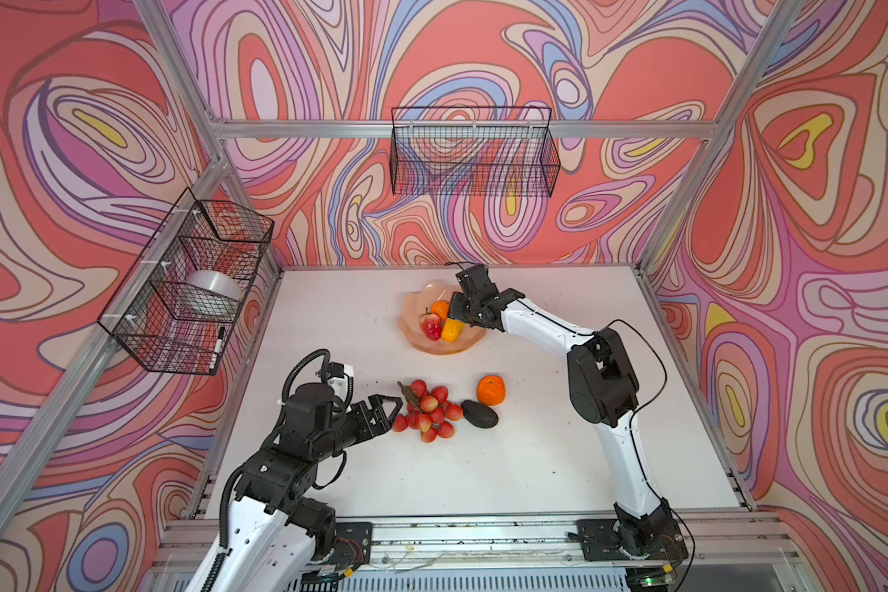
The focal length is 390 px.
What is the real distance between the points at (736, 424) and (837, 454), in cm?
23.2
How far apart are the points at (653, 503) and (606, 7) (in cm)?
93.9
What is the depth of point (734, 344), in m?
0.887
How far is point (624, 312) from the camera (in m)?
1.126
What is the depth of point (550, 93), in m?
0.895
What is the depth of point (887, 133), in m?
0.584
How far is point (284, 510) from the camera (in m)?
0.503
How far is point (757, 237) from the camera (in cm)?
82.4
